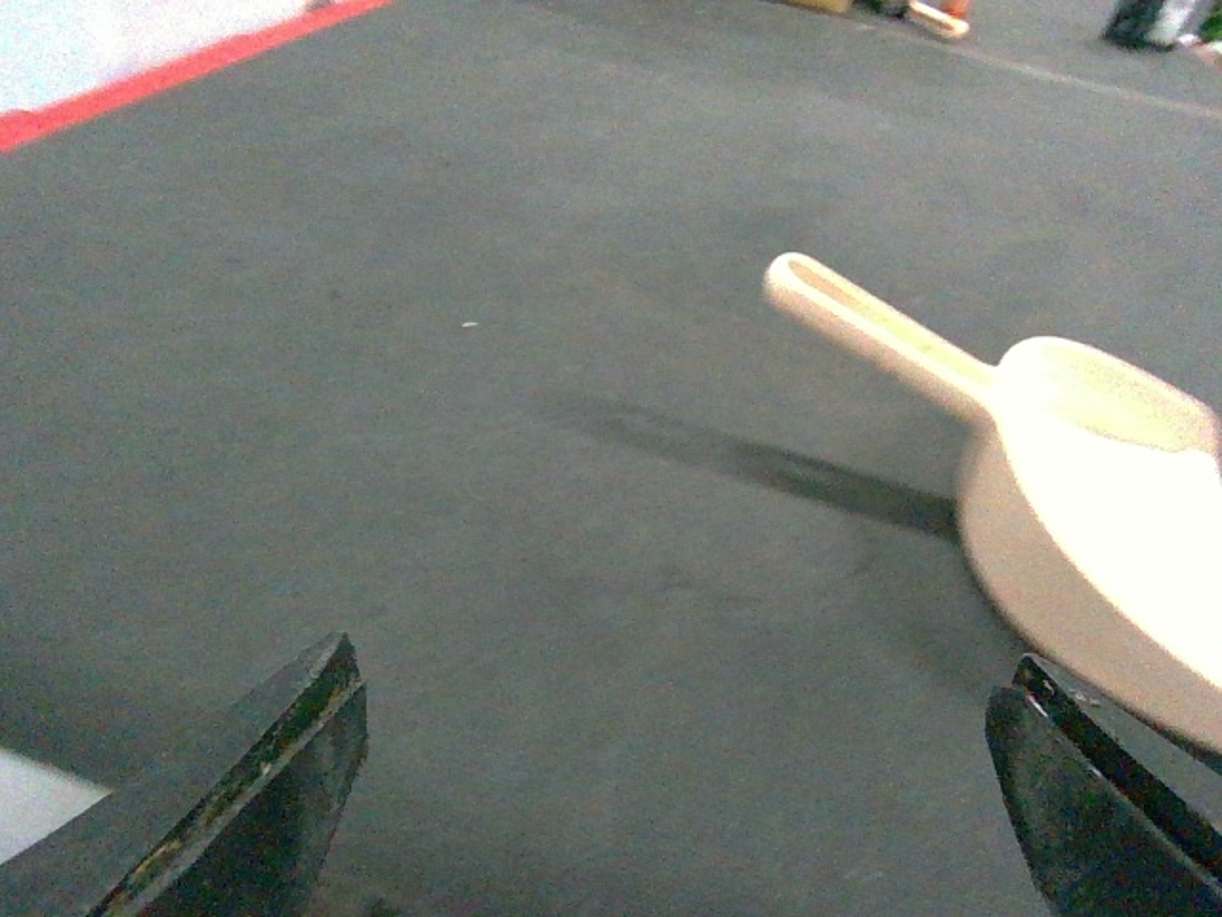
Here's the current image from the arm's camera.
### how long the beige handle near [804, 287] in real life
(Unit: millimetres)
Approximately 118 millimetres.

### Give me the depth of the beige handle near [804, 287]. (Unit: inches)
Looks like 13.8 inches.

